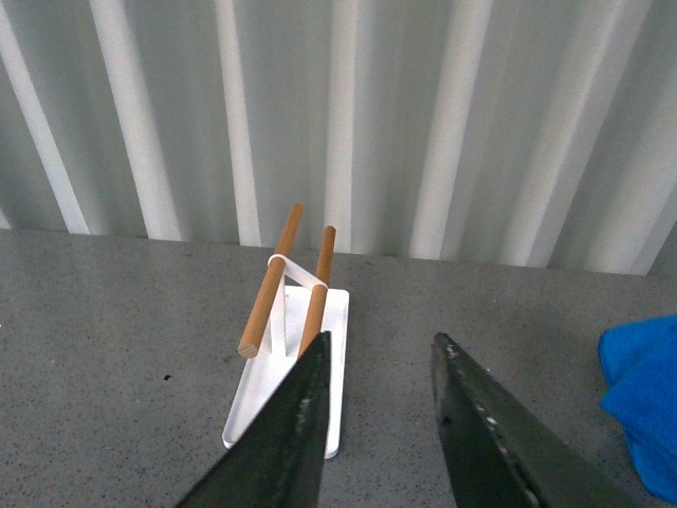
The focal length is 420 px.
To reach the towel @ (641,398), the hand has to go right.
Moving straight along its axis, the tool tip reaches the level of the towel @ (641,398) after 15.9 centimetres.
